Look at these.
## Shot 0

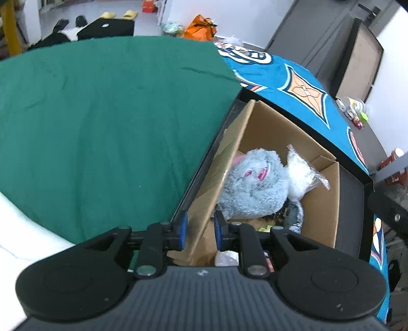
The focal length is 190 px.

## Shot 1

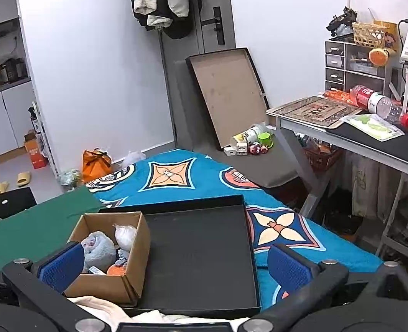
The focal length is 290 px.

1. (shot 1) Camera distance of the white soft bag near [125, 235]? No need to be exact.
approx. 0.59m
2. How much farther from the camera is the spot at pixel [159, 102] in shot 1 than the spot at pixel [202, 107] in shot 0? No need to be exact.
1.69m
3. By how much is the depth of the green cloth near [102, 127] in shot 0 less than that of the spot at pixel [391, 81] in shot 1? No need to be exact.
0.47m
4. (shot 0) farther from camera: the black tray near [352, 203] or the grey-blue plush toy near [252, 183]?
the black tray
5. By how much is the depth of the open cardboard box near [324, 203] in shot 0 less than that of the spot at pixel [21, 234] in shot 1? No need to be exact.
0.51m
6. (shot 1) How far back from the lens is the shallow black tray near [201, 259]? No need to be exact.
approx. 0.59m
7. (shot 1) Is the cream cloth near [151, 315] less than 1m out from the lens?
yep
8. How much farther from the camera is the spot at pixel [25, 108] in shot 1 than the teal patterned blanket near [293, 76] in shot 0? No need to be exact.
1.90m
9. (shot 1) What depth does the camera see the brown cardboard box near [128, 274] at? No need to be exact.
approx. 0.45m
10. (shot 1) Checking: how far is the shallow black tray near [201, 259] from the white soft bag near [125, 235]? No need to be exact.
approx. 0.17m
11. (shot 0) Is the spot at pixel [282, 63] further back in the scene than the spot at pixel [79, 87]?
yep
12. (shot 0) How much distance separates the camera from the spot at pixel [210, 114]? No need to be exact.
approx. 0.32m
